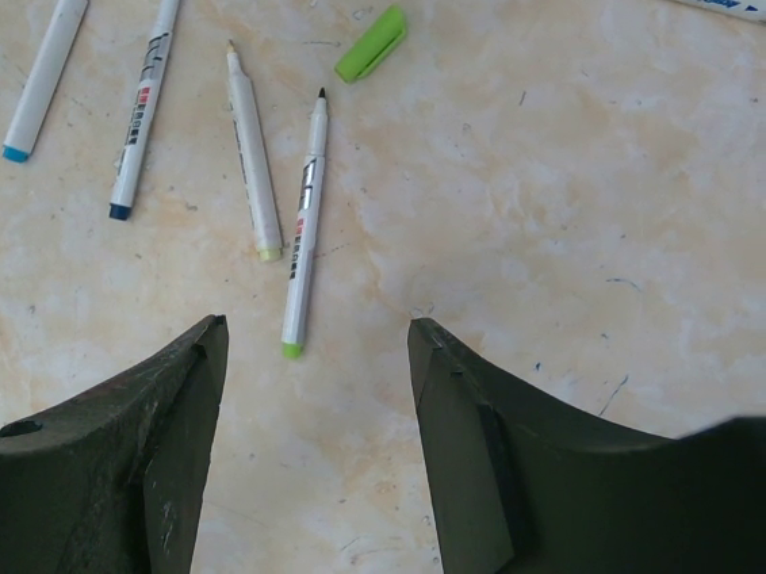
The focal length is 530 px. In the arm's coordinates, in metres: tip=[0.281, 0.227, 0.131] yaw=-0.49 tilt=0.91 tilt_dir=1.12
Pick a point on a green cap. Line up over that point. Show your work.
Green cap: pixel (389, 31)
Where the gripper would land: (333, 303)
Gap right in the picture ≈ 0.026 m
Gap up in the picture ≈ 0.133 m
Picture right, in the arm's axes = (cos(yaw), sin(yaw)) = (cos(-0.49), sin(-0.49)) = (0.882, -0.471)
Picture up, in the arm's axes = (-sin(yaw), cos(yaw)) = (0.471, 0.882)
Move = gap right × picture right + gap up × picture up = 0.026 × (0.882, -0.471) + 0.133 × (0.471, 0.882) = (0.086, 0.105) m
New position = tip + move = (0.281, 0.227) + (0.086, 0.105) = (0.367, 0.332) m
Distance to move = √(0.086² + 0.105²) = 0.136 m
Already lined up (within 0.02 m)? 0.136 ≥ 0.02, so no
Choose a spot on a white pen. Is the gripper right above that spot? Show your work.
White pen: pixel (163, 33)
Where the gripper would land: (333, 303)
Gap right in the picture ≈ -0.088 m
Gap up in the picture ≈ 0.135 m
Picture right, in the arm's axes = (cos(yaw), sin(yaw)) = (cos(-0.49), sin(-0.49)) = (0.882, -0.471)
Picture up, in the arm's axes = (-sin(yaw), cos(yaw)) = (0.471, 0.882)
Move = gap right × picture right + gap up × picture up = -0.088 × (0.882, -0.471) + 0.135 × (0.471, 0.882) = (-0.014, 0.161) m
New position = tip + move = (0.281, 0.227) + (-0.014, 0.161) = (0.267, 0.388) m
Distance to move = √((-0.014)² + 0.161²) = 0.162 m
Lined up (within 0.02 m)? 0.162 ≥ 0.02, so no
